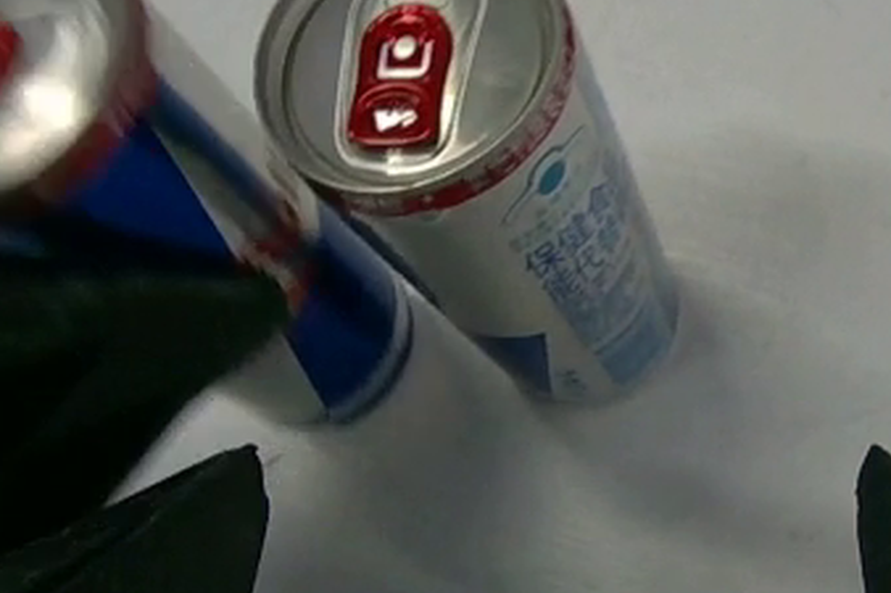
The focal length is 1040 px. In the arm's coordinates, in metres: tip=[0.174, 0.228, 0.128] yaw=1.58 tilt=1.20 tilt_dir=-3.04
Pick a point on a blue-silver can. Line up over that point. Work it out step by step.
Blue-silver can: pixel (11, 93)
Spot straight below the gripper: (690, 571)
Offset right in the image ≈ -0.079 m
Offset up in the image ≈ 0.058 m
Image right, in the arm's axes = (cos(yaw), sin(yaw)) = (cos(1.58), sin(1.58)) = (-0.009, 1.000)
Image up, in the arm's axes = (-sin(yaw), cos(yaw)) = (-1.000, -0.009)
Move = offset right * image right + offset up * image up = -0.079 * (-0.009, 1.000) + 0.058 * (-1.000, -0.009) = (-0.057, -0.080) m
New position = tip + move = (0.174, 0.228) + (-0.057, -0.080) = (0.117, 0.148) m
Distance to move = sqrt((-0.057)^2 + (-0.080)^2) = 0.098 m
Lined up already (within 0.02 m)? 0.098 >= 0.02, so no
